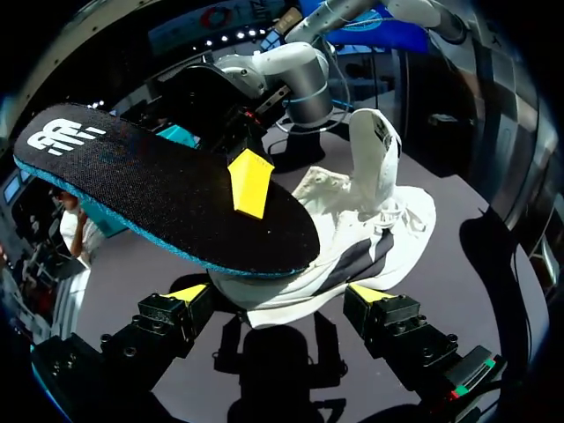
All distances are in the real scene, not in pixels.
The vector from pixel (256, 203) to pixel (229, 127) has a length of 8 cm.
Checking pixel (229, 127) against pixel (256, 203), the farther from the camera turns out to be pixel (229, 127).
The distance of pixel (383, 218) from pixel (334, 253) is about 6 cm.
Of pixel (334, 253) and pixel (224, 242), the lower depth value goes to pixel (224, 242).
